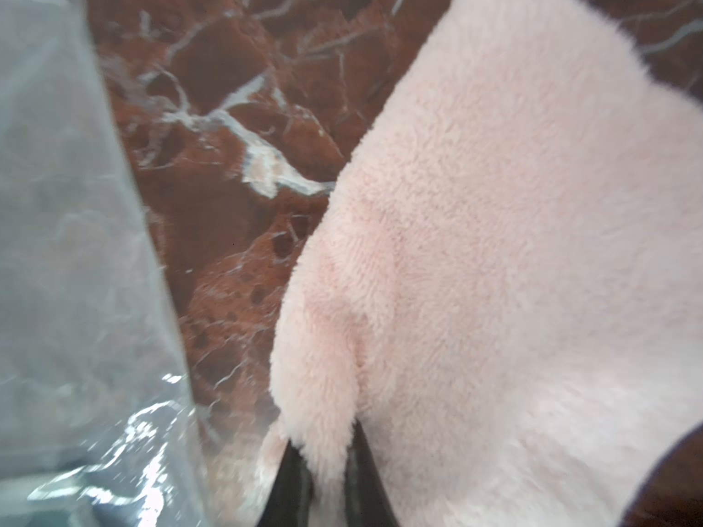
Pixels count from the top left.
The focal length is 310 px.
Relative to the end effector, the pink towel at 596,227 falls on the right.
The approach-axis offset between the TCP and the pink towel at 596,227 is 5 cm.
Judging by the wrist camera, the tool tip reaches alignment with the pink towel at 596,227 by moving up.
